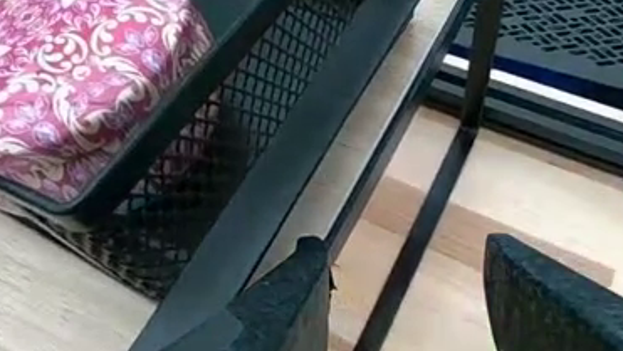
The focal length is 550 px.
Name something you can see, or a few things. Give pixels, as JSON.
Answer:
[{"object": "black frame bar", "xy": [370, 177]}]

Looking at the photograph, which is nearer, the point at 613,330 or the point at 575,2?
the point at 613,330

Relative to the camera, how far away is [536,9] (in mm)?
545

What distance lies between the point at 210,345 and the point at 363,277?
0.213m

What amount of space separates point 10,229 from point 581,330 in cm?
13.3

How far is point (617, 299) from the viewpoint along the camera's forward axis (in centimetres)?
7.3

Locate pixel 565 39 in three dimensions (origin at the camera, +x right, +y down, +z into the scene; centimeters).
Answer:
(25.3, -13.6, 51.8)

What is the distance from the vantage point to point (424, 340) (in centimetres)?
25.3

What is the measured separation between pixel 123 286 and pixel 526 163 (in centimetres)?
22.6

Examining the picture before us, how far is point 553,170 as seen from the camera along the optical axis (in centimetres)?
28.2

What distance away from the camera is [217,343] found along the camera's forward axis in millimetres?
65

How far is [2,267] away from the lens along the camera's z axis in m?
0.138

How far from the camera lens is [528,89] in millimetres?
291

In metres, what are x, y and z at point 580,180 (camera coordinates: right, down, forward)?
(0.143, 0.003, 0.277)

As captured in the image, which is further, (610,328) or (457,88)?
(457,88)

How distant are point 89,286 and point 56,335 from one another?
1.2 cm

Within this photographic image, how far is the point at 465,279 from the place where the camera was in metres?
0.263

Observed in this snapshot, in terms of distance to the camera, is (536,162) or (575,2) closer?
(536,162)
